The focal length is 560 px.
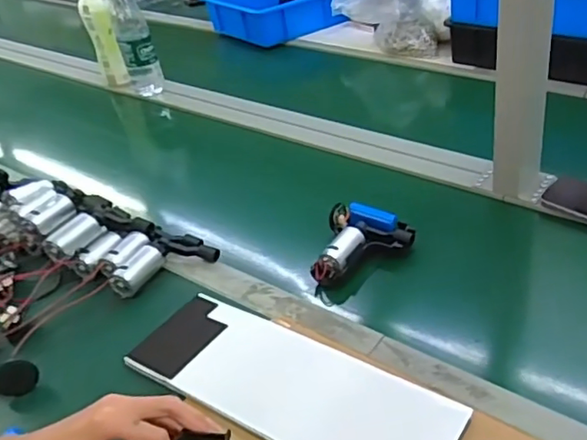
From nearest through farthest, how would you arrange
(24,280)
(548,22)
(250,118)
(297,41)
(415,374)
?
(415,374)
(548,22)
(24,280)
(250,118)
(297,41)

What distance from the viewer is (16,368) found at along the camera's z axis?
2.077 feet

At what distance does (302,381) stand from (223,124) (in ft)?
2.431

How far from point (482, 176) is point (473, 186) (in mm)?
22

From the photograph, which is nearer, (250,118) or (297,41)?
(250,118)

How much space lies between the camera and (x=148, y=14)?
5.303 feet

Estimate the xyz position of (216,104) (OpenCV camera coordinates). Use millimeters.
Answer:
(-149, -238, 1208)

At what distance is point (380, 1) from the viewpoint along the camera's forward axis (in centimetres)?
121.0

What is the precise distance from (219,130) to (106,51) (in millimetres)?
285

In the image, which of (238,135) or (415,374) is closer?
(415,374)

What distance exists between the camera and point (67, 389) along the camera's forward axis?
63.7 cm

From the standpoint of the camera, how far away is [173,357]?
0.630m

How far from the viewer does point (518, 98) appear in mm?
678

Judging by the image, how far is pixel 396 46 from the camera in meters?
1.238

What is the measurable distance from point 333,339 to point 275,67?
41.68 inches

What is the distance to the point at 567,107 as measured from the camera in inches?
46.97

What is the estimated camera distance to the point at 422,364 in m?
0.568

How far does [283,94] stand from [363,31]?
276 millimetres

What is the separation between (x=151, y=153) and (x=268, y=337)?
2.870ft

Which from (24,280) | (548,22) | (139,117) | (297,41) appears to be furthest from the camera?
(297,41)

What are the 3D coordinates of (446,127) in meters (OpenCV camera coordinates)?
(0.370, -0.224, 1.311)

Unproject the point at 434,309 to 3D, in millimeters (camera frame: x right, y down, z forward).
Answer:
(262, 166, 1017)

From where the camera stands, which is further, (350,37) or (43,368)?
(350,37)
